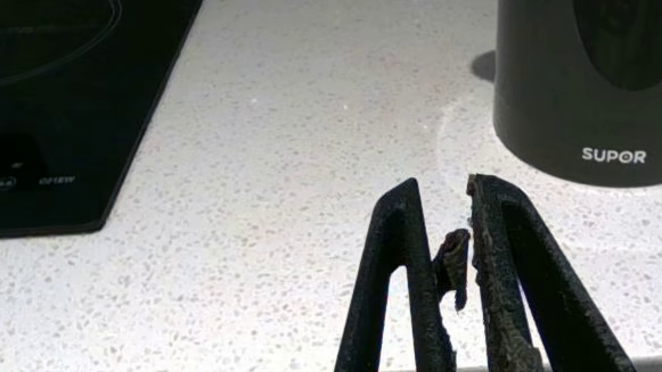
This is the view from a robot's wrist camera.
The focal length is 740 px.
**Question:** What depth does the camera see the spot at (227, 189) at (cm)?
**Answer:** 41.6 cm

**Question:** Depth reading at the spot at (17, 239) (cm)?
**Answer:** 40.2 cm

**Question:** how far away is the spot at (112, 335) from the camera in this shot
Answer in cm.
**Answer:** 34.4 cm

**Question:** Which is the more faraway one, the spot at (618, 204) or the spot at (370, 140)?
**Answer:** The spot at (370, 140)

**Question:** depth of the spot at (331, 234)
Answer in cm.
**Answer:** 37.6 cm

